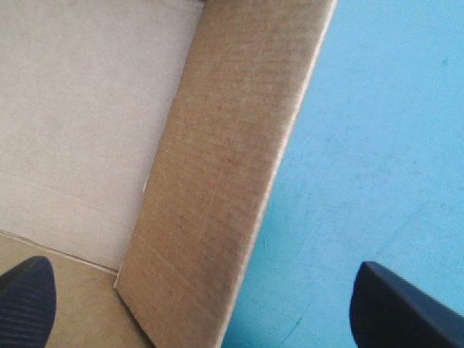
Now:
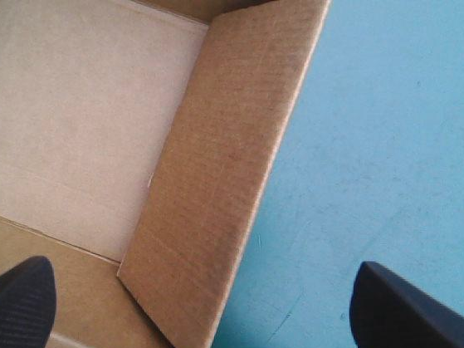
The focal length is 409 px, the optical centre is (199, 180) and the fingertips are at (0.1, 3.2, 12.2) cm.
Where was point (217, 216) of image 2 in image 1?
[216, 229]
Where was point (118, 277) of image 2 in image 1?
[115, 289]
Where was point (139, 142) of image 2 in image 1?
[131, 140]
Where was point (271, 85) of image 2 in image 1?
[274, 75]
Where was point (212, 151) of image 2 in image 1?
[210, 153]
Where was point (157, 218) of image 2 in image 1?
[153, 227]
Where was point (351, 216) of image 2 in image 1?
[366, 215]
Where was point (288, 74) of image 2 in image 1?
[295, 62]
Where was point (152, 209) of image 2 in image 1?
[148, 217]
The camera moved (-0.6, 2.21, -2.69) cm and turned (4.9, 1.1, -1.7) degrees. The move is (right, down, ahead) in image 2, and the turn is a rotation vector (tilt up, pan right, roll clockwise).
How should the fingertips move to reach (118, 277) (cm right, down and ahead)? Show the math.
Same point in image 1: (115, 289)
Lens distortion: small
With the camera's turn undone = (115, 289) rotated by (-4.9, -1.1, 1.7) degrees = (101, 325)
Parallax in y = 325 - 277 = 48 px
Pixels from centre = 325 - 180 = 145 px
Depth = (focal length × move down - pixels from centre × move ahead) / parallax = (409 × 2.21 - 145 × (-2.69)) / 48 = (903.89 - (-390.05)) / 48 = 1293.94 / 48 = 27.0 cm
Right of the camera = (x - centre x) × depth / focal length = (118 - 199) × 27.0 / 409 = -5.3 cm
Down from the camera = (y - centre y) × depth / focal length = (277 - 180) × 27.0 / 409 = 6.4 cm
From the fingertips = (right, down, depth) - fingertips = (-5.3, 6.4, 27.0) - (0.1, 3.2, 12.2) = (-5.4, 3.2, 14.8) cm
Between the fingers? no
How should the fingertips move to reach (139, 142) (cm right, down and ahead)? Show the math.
Same point in image 1: (131, 140)
Lens distortion: small
With the camera's turn undone = (131, 140) rotated by (-4.9, -1.1, 1.7) degrees = (124, 173)
Parallax in y = 173 - 142 = 31 px
Pixels from centre = 173 - 180 = -7 px
Depth = (focal length × move down - pixels from centre × move ahead) / parallax = (409 × 2.21 - (-7) × (-2.69)) / 31 = (903.89 - 18.83) / 31 = 885.06 / 31 = 28.6 cm
Right of the camera = (x - centre x) × depth / focal length = (139 - 199) × 28.6 / 409 = -4.2 cm
Down from the camera = (y - centre y) × depth / focal length = (142 - 180) × 28.6 / 409 = -2.7 cm
From the fingertips = (right, down, depth) - fingertips = (-4.2, -2.7, 28.6) - (0.1, 3.2, 12.2) = (-4.3, -5.9, 16.4) cm
Between the fingers? no
